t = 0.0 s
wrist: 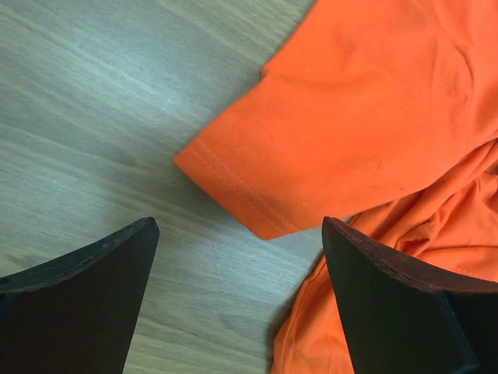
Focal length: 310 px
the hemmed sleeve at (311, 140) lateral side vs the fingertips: right
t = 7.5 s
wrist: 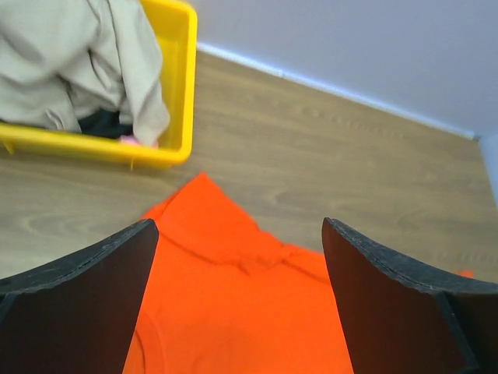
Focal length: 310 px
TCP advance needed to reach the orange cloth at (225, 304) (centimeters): 4.5
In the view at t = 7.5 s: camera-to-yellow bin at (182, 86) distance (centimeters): 39.4
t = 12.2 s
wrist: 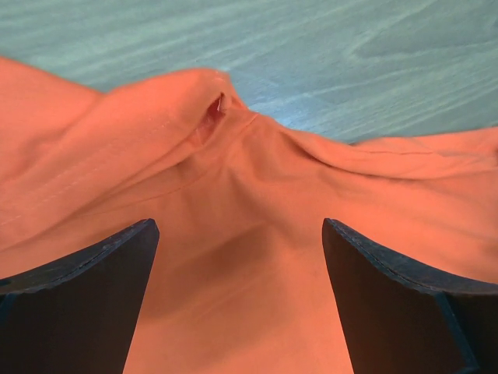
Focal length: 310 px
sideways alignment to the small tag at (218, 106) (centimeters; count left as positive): 1.2
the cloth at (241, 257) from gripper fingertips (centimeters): 4.2
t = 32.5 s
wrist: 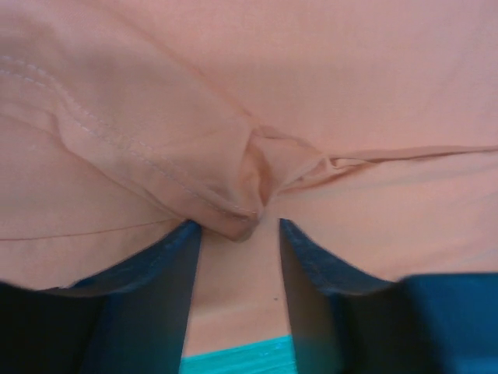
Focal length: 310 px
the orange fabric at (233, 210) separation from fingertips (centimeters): 0.7
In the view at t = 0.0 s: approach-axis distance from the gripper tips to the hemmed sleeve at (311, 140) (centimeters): 5.8
